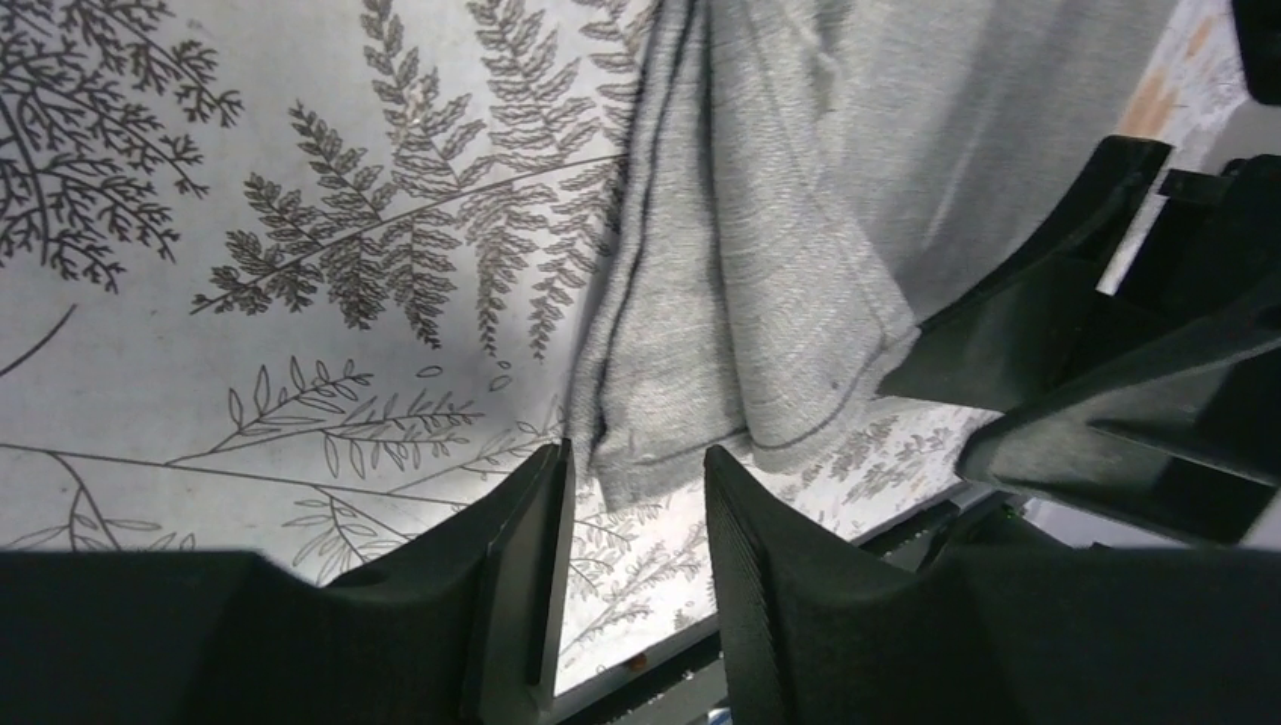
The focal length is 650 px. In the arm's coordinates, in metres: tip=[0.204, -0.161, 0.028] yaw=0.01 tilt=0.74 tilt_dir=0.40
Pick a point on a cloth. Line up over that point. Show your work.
Cloth: at (864, 135)
Spot straight below the gripper: (586, 412)
Offset right in the image ≈ 0.097 m
Offset up in the image ≈ 0.052 m
Image right, in the arm's axes = (cos(yaw), sin(yaw)) = (cos(0.01), sin(0.01)) = (1.000, 0.010)
Image up, in the arm's axes = (-sin(yaw), cos(yaw)) = (-0.010, 1.000)
Move = offset right × image right + offset up × image up = 0.097 × (1.000, 0.010) + 0.052 × (-0.010, 1.000) = (0.096, 0.053) m
New position = tip + move = (0.204, -0.161) + (0.096, 0.053) = (0.300, -0.108) m
Length of the move = √(0.096² + 0.053²) = 0.110 m
Already lined up (within 0.02 m)? 0.110 ≥ 0.02, so no
